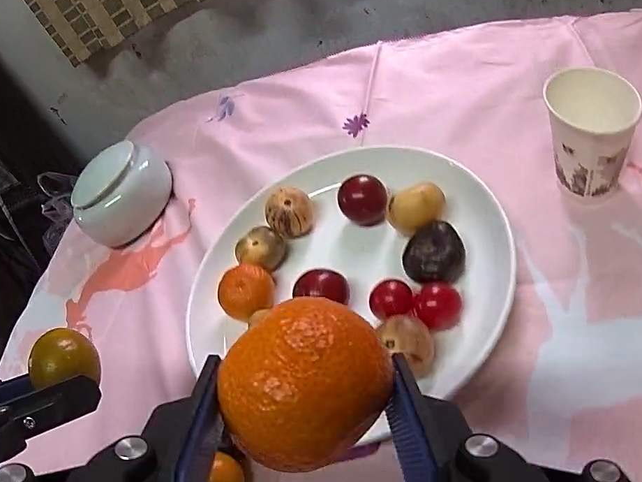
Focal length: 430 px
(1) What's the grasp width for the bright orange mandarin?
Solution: Approximately 5 cm.
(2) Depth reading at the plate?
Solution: It's roughly 28 cm from the lens.
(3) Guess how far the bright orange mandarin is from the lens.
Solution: 10 cm from the camera.
